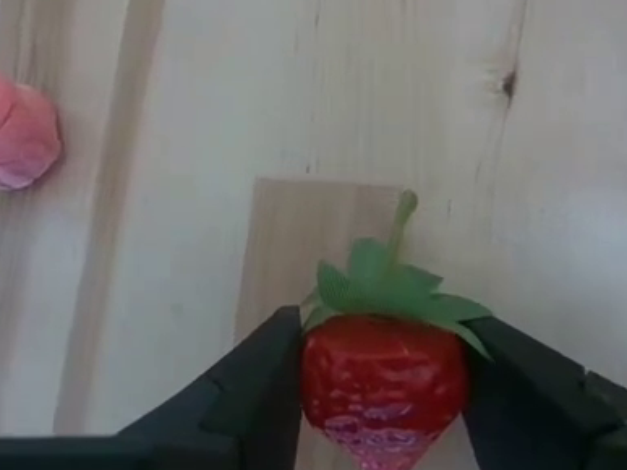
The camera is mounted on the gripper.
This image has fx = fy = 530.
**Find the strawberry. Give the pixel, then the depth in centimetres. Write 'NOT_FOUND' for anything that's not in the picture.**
x=384, y=394, 8.6 centimeters

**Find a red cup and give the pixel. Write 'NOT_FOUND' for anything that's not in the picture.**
NOT_FOUND

